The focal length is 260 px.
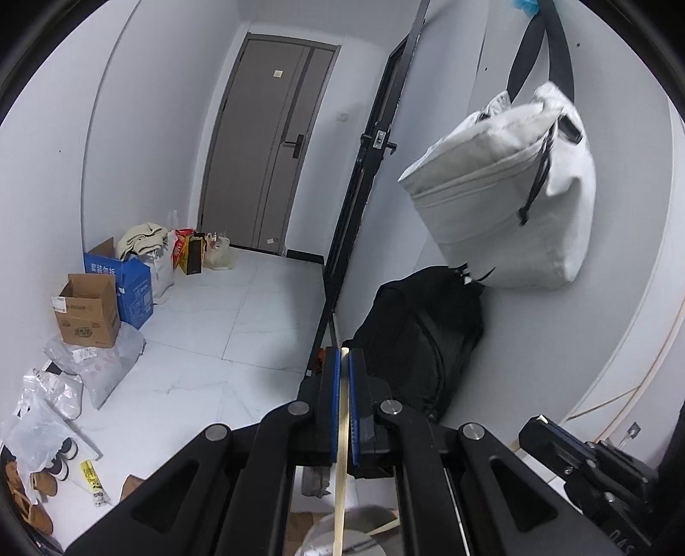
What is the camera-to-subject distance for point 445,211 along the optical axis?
0.250 meters

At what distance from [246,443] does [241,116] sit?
94.14 inches

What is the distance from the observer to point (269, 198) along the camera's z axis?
2.104 meters

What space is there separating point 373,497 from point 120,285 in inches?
47.24

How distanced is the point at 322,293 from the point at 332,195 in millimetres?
875

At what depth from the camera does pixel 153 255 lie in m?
1.030

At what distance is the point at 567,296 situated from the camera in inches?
9.44

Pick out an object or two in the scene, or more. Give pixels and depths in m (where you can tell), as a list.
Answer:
- grey door [274,146]: 1.899 m
- round shiny metal vessel [361,540]
- pale wooden chopstick [341,436]
- blue carton [129,278]: 0.858 m
- tiled floor [240,308]: 1.429 m
- brown cardboard box [88,314]

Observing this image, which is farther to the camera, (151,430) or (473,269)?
(151,430)

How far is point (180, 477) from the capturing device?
0.044 metres

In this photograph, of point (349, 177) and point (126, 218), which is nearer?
point (126, 218)

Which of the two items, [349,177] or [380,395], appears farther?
[349,177]

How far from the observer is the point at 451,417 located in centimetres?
41.6

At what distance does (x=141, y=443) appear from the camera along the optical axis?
556 millimetres

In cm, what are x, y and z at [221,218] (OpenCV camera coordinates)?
(-107.1, -66.1, 211.9)

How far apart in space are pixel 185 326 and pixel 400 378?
1.160 m

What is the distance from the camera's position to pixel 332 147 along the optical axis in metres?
1.957

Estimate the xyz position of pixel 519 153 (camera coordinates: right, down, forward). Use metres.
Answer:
(0.147, -0.115, 0.158)
